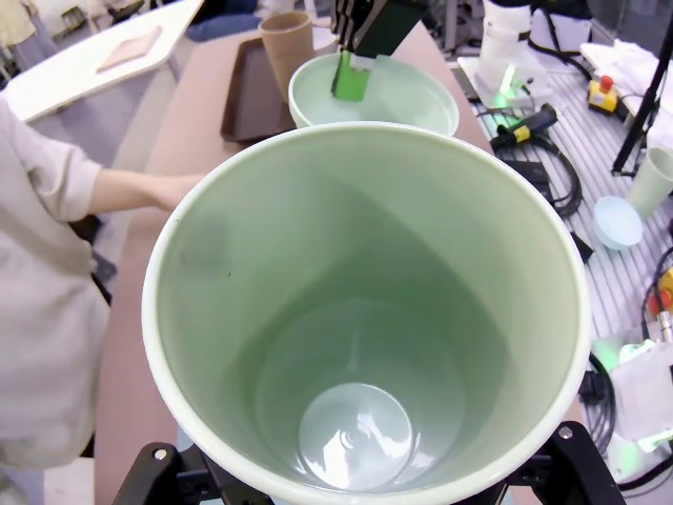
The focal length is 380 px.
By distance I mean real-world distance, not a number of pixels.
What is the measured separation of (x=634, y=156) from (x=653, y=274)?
32.9 centimetres

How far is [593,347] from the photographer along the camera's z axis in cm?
51.5

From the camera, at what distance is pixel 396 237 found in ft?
0.44

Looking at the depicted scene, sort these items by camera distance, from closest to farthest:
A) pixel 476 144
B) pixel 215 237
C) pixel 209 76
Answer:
pixel 215 237 < pixel 476 144 < pixel 209 76

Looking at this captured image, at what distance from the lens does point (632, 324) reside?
0.53m

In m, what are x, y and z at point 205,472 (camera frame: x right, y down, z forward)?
(-0.033, 0.054, 0.083)

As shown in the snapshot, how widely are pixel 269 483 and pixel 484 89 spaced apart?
1.01 metres

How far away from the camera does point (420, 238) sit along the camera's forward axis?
130 mm

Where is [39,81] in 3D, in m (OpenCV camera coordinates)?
(-1.192, -0.711, 1.073)

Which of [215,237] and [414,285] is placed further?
[414,285]

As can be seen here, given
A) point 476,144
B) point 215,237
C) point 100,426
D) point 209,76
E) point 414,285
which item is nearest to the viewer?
point 215,237

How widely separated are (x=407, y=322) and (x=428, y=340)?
12mm

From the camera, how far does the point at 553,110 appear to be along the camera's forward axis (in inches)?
29.32

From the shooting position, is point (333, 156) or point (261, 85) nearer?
point (333, 156)

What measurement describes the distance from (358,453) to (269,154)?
0.450 ft

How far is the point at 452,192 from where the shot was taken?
0.11 metres

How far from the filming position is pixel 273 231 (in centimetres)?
12.1

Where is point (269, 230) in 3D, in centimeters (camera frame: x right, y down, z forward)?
(-2.1, -0.9, 12.0)

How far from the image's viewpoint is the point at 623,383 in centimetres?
43.1

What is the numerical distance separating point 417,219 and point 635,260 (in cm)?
72.5

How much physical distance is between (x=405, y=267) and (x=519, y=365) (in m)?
0.06

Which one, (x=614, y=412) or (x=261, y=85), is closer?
(x=614, y=412)

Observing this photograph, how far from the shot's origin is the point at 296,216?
0.402 feet
